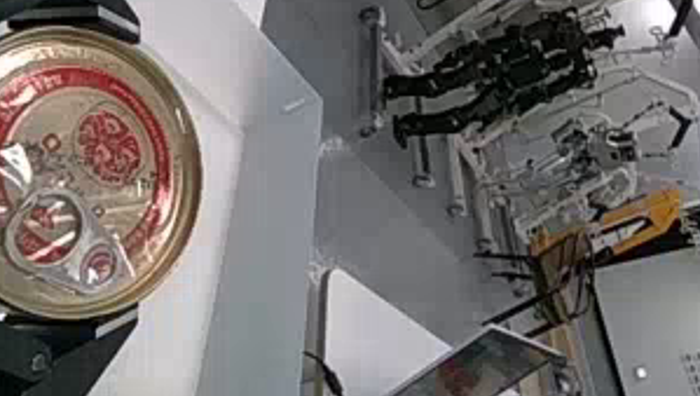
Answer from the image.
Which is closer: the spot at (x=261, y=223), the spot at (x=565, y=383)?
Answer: Of the spot at (x=261, y=223) and the spot at (x=565, y=383), nearest the camera position is the spot at (x=261, y=223).
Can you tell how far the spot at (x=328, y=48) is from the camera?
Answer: The estimated depth of the spot at (x=328, y=48) from the camera is 2.87 meters.
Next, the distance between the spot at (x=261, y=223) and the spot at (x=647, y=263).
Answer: The Euclidean distance from the spot at (x=261, y=223) to the spot at (x=647, y=263) measures 8.14 meters.
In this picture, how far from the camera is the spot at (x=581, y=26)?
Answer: The picture puts the spot at (x=581, y=26) at a depth of 2.70 meters.
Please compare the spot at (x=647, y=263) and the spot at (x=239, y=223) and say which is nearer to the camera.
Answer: Comparing the spot at (x=647, y=263) with the spot at (x=239, y=223), the nearer to the camera is the spot at (x=239, y=223).
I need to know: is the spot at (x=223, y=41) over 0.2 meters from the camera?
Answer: yep
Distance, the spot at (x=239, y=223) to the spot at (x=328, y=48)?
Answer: The estimated distance from the spot at (x=328, y=48) to the spot at (x=239, y=223) is 2.61 meters.
